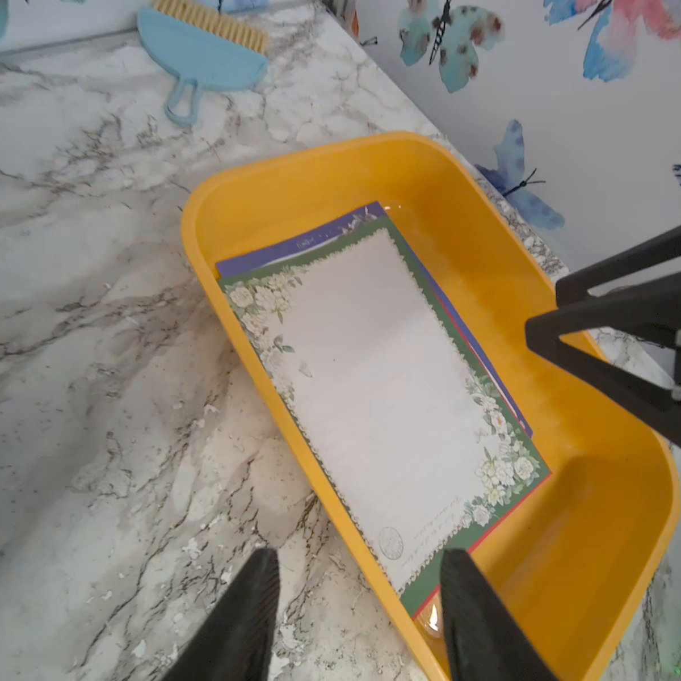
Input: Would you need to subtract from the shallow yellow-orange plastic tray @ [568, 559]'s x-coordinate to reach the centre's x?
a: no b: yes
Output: b
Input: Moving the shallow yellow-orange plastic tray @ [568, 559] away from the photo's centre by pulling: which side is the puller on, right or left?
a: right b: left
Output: a
